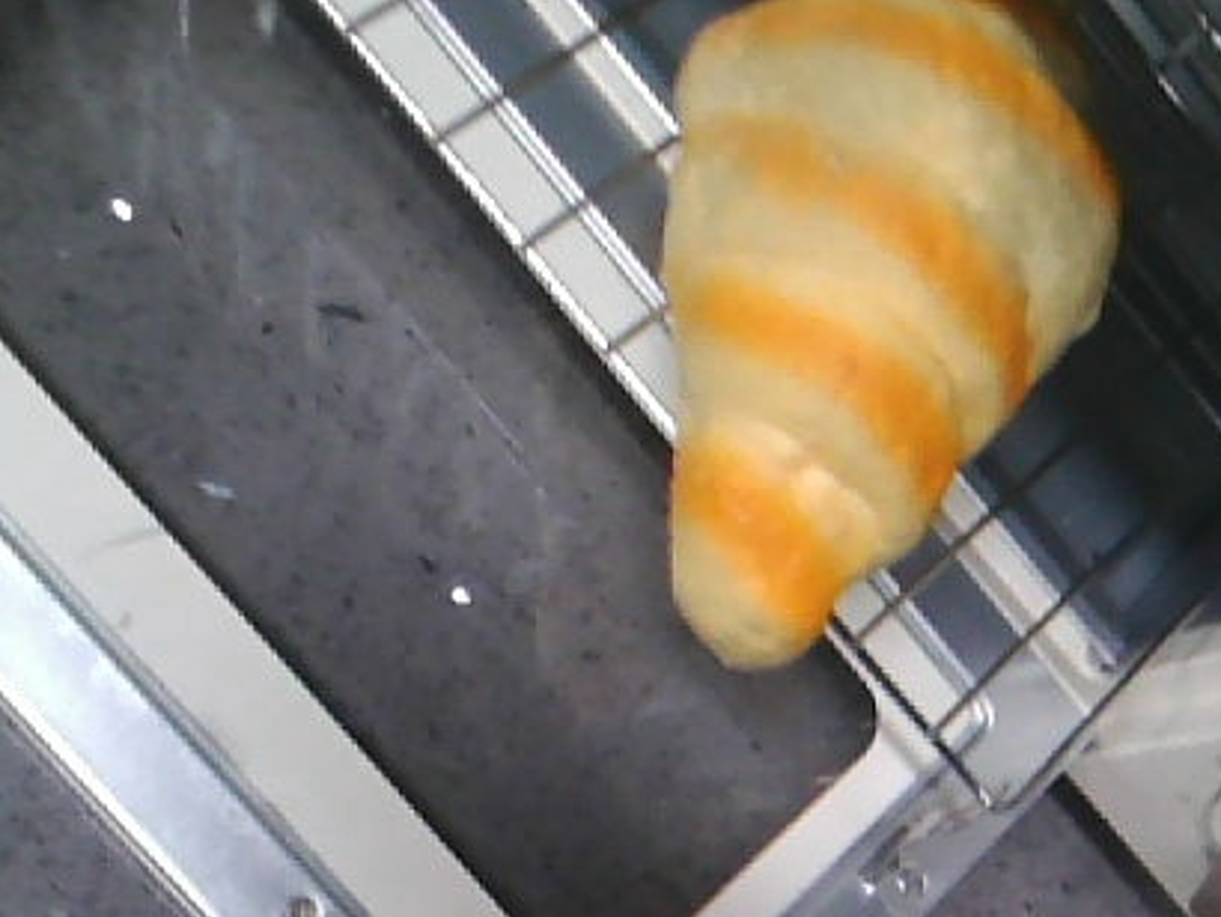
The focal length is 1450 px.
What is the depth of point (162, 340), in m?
0.296
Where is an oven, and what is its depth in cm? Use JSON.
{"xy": [343, 480], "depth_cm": 30.5}
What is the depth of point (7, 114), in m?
0.292
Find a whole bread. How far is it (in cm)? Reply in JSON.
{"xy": [894, 183], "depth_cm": 22.9}
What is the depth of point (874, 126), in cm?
23.0
